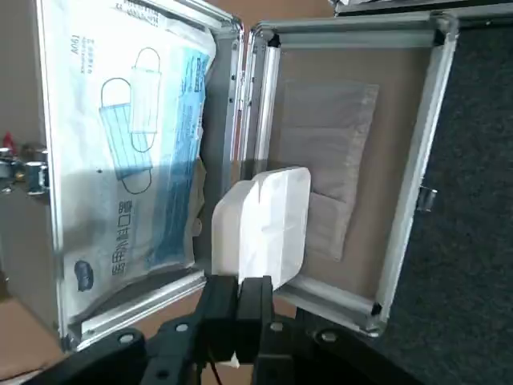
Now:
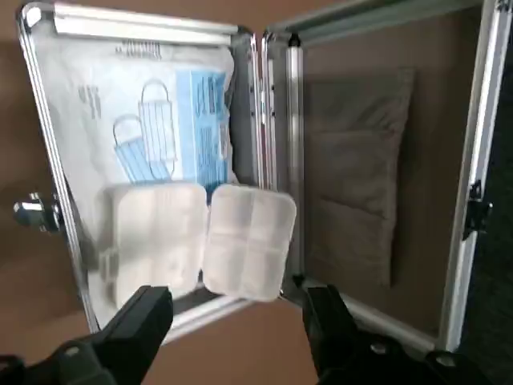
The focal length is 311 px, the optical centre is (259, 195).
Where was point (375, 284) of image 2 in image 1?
[327, 260]
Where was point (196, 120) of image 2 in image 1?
[181, 96]
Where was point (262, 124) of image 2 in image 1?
[239, 111]
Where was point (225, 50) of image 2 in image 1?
[209, 34]
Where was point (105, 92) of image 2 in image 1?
[100, 47]
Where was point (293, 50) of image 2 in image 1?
[272, 49]
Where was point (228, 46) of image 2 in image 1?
[212, 31]
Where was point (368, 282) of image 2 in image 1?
[320, 259]
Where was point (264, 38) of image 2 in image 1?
[252, 32]
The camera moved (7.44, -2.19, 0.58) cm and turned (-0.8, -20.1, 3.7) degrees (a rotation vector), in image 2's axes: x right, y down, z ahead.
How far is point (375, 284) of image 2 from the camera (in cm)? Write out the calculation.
Match in image 1: (327, 260)
Lens distortion: small
Corrected for the turn = (327, 260) rotated by (0.8, 20.1, -3.7) degrees = (461, 256)
Parallax in x = 461 - 375 = 86 px
Pixels from centre = 461 - 259 = 202 px
Depth = (focal length * move right - pixels from centre * move ahead) / parallax = (311 * 7.44 - 202 * 0.58) / 86 = (2313.84 - 117.16) / 86 = 2196.68 / 86 = 25.5 cm
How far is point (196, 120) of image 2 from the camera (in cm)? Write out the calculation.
Match in image 1: (181, 96)
Lens distortion: small
Corrected for the turn = (181, 96) rotated by (0.8, 20.1, -3.7) degrees = (285, 96)
Parallax in x = 285 - 196 = 89 px
Pixels from centre = 285 - 259 = 26 px
Depth = (focal length * move right - pixels from centre * move ahead) / parallax = (311 * 7.44 - 26 * 0.58) / 89 = (2313.84 - 15.08) / 89 = 2298.76 / 89 = 25.8 cm
